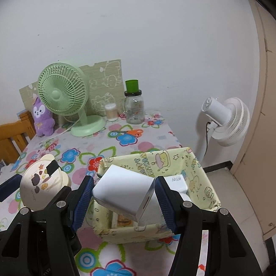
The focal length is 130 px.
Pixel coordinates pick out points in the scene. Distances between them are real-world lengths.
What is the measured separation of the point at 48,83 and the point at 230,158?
60.87 inches

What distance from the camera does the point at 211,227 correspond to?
58 mm

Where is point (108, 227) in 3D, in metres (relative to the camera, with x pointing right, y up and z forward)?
(-0.044, -0.144, 0.171)

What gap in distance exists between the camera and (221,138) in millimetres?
578

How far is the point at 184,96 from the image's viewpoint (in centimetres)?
68.0

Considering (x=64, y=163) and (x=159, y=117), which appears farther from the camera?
(x=159, y=117)

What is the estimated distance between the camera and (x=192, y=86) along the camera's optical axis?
25.67 inches

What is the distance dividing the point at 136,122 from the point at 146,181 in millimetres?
460

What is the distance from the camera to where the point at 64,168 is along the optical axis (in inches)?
14.35

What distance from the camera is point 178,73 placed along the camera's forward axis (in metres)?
0.602

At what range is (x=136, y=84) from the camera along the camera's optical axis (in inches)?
18.93

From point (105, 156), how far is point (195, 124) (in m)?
0.634

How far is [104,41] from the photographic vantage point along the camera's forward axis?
18.35 inches

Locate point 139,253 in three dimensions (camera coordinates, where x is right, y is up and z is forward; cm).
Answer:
(0.9, -21.2, 17.3)

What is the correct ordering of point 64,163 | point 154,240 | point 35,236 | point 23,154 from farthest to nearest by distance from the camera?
point 23,154 → point 64,163 → point 154,240 → point 35,236

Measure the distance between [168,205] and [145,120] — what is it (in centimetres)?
52.9

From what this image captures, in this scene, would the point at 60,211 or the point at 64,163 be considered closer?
the point at 60,211
